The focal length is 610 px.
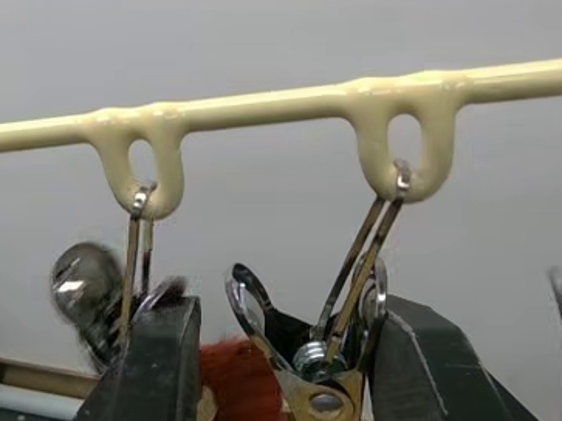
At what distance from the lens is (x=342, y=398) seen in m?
0.10

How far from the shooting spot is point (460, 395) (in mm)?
72

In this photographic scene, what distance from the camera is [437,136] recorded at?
0.275 ft

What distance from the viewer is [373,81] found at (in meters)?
0.09

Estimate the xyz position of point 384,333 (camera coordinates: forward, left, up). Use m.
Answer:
(0.092, -0.016, -0.019)

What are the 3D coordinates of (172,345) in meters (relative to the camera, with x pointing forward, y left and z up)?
(0.077, 0.014, -0.018)

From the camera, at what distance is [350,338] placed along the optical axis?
100 millimetres

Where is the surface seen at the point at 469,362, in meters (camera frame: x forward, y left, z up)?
(0.079, -0.024, -0.020)

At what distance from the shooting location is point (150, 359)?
2.92 inches

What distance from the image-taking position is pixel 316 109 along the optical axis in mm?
86

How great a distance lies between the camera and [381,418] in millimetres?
92

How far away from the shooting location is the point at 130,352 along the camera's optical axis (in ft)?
0.25
